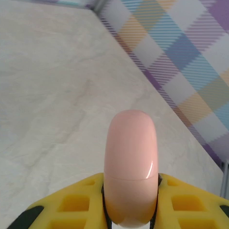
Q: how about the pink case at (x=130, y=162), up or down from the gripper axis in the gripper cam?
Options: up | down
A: up
